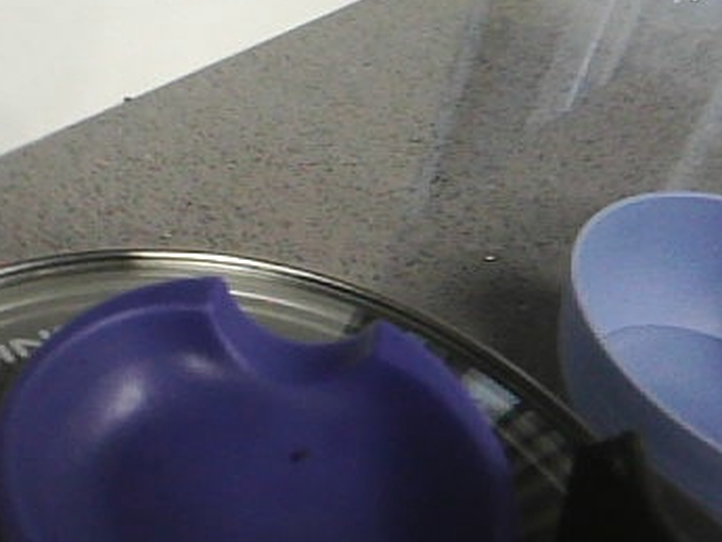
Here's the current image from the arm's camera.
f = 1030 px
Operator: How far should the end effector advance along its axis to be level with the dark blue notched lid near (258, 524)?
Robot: around 7 mm
